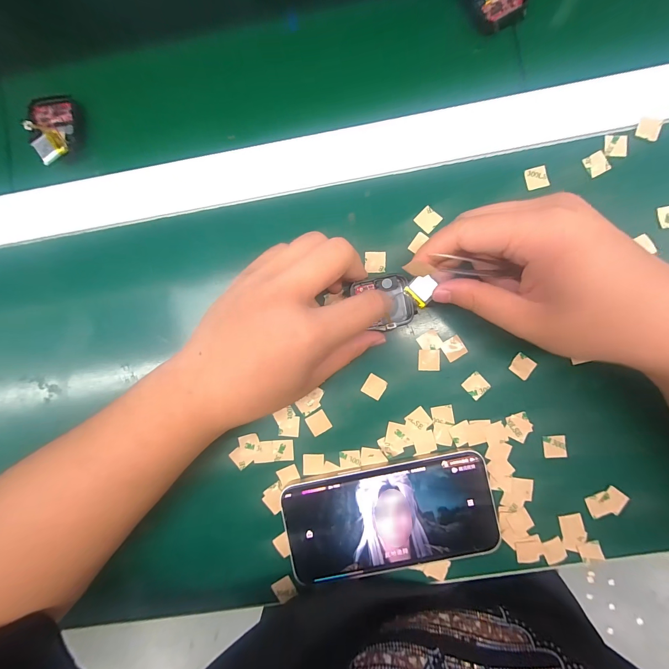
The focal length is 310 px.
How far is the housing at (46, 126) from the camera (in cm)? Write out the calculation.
Edge pixels: (48, 97), (48, 166)
Actual span across the line of sight ≈ 5.3 cm
Span in the image = 166 − 97 = 69 px
Distance from the camera = focal length × actual span ÷ span in the image = 310 × 5.3 ÷ 69 = 23.8 cm
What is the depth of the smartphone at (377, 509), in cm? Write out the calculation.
Edge pixels: (286, 535), (492, 497)
Actual span across the line of sight ≈ 14.8 cm
Span in the image = √((492 − 286)² + (535 − 497)²) = 209 px
Distance from the camera = focal length × actual span ÷ span in the image = 310 × 14.8 ÷ 209 = 22.0 cm
